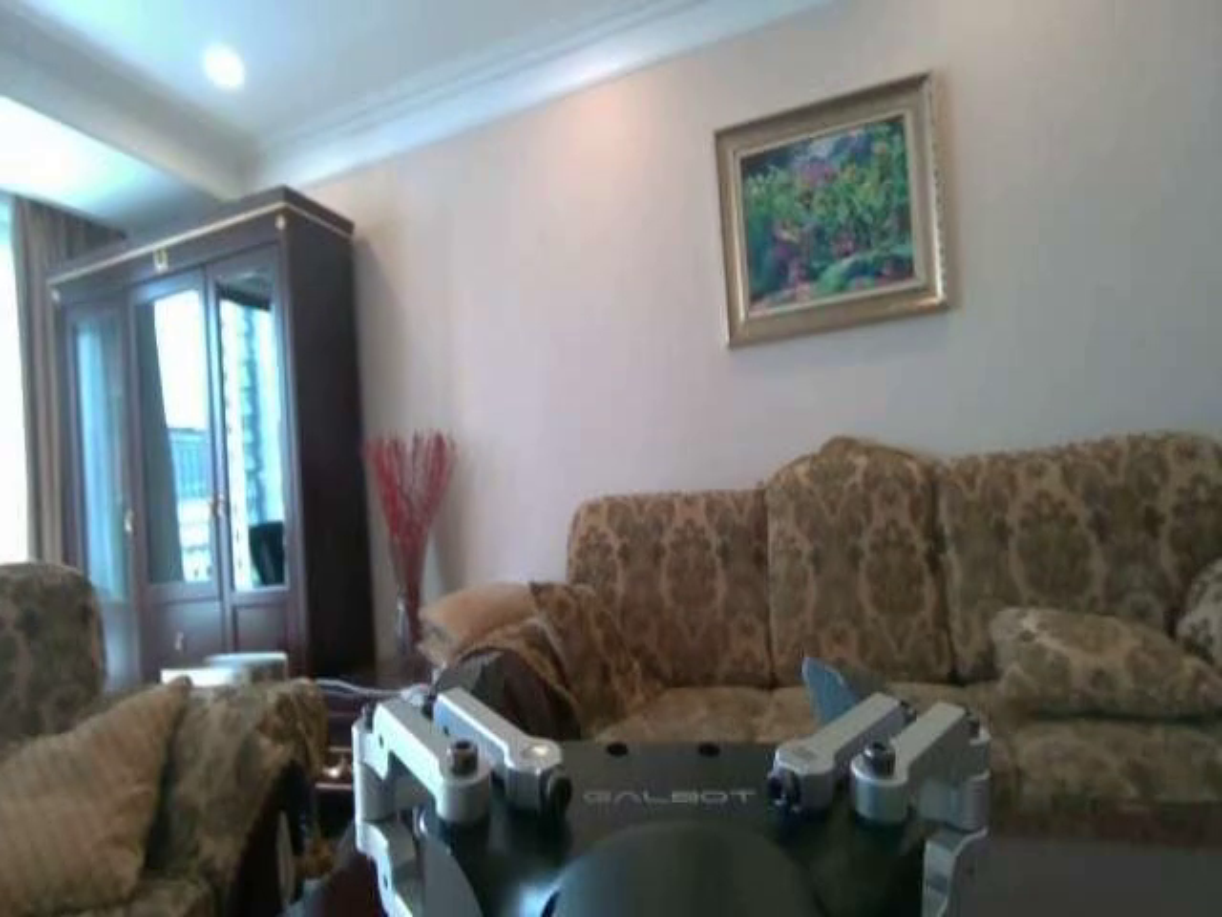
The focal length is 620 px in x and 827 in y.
Looking at the picture, what's the actual width of the framed painting? (Unit: m) Return JSON.
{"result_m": 0.78}
